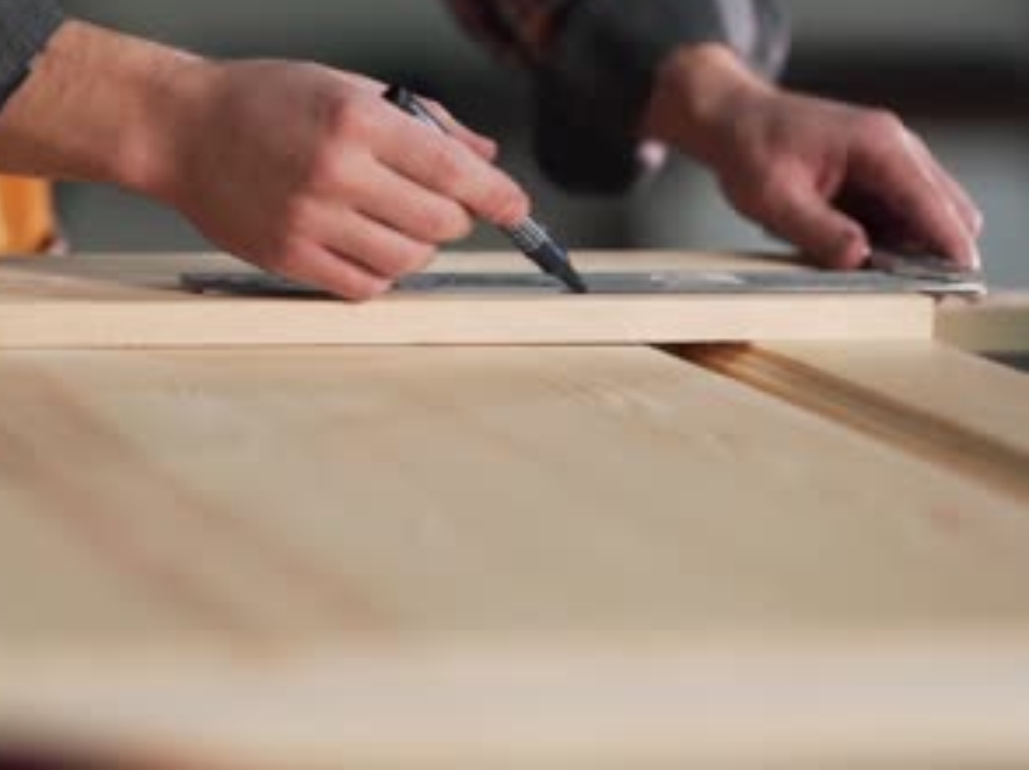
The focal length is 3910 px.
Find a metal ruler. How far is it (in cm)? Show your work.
Location: (659, 285)
Edges: (183, 285), (981, 278)
Size in the image = √((981 - 183)² + (285 - 278)²) = 798 px
Actual size ≈ 31.3 cm
Distance from the camera = focal length · actual size / size in the image = 3910 · 31.3 / 798 = 153.4 cm
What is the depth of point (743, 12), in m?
1.816
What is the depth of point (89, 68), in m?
1.456
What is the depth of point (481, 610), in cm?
103.6
